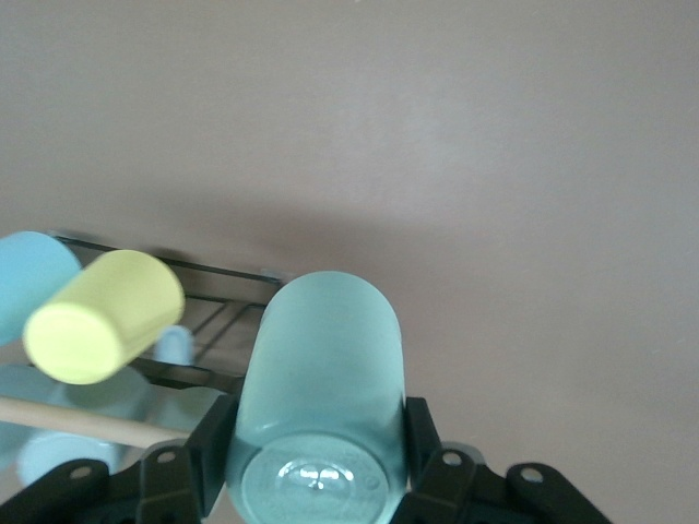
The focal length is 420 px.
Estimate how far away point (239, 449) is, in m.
0.123
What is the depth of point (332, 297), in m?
0.179
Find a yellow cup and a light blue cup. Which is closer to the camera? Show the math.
Yellow cup: pixel (113, 310), depth ≈ 26.4 cm
Light blue cup: pixel (317, 455), depth ≈ 11.8 cm
Compare the depths: 11.8 < 26.4
Closer: light blue cup
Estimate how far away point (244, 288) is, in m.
0.407
